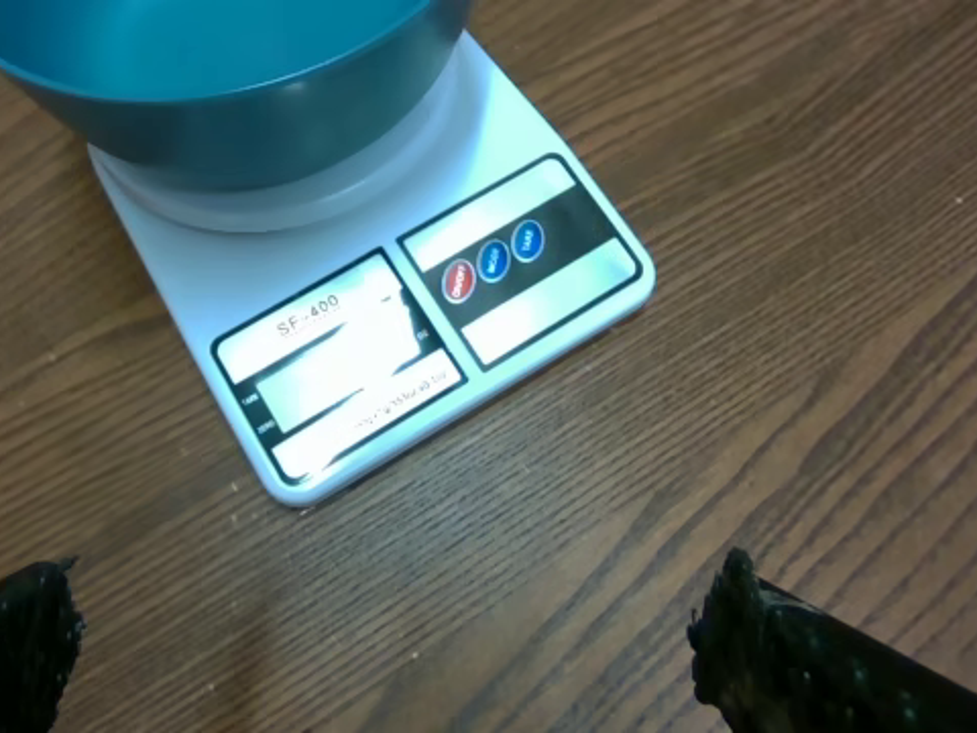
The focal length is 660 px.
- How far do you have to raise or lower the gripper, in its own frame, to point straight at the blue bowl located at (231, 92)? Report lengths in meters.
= up: 0.062
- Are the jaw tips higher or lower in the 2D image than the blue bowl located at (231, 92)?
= lower
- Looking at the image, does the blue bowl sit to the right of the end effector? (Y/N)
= N
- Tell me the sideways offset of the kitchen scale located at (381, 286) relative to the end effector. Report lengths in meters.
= left: 0.006
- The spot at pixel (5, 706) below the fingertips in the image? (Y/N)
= Y
